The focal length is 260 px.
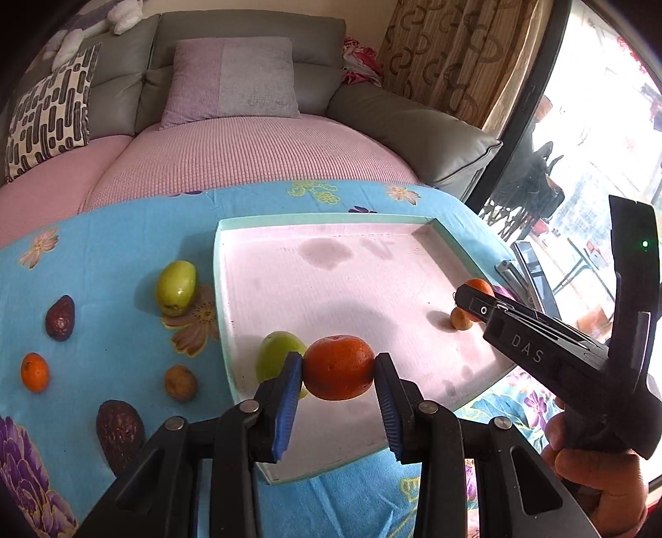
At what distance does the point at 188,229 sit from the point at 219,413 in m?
0.205

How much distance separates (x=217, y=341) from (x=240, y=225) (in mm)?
119

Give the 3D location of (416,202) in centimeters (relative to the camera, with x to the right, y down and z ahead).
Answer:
(14.7, -16.2, 42.4)

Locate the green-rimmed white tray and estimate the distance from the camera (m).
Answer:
(323, 224), 0.281 m

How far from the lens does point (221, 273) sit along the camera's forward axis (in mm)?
211

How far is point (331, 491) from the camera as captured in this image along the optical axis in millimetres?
132

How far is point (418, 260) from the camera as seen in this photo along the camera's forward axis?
1.013ft

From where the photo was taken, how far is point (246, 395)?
0.524 ft

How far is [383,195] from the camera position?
0.405 meters

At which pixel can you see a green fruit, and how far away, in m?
(275, 354), 0.152 m

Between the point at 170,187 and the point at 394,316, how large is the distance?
36.8 centimetres

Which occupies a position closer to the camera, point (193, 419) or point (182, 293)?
point (193, 419)

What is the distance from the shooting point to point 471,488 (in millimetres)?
142

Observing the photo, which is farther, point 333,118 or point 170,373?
point 333,118

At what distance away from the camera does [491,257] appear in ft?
1.253

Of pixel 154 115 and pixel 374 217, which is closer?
pixel 374 217

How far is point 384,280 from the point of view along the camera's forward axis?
0.880ft

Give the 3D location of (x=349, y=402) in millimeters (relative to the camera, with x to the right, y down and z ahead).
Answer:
(11, 82, 176)

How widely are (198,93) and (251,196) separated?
0.483 m

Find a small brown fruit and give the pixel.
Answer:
(460,319)
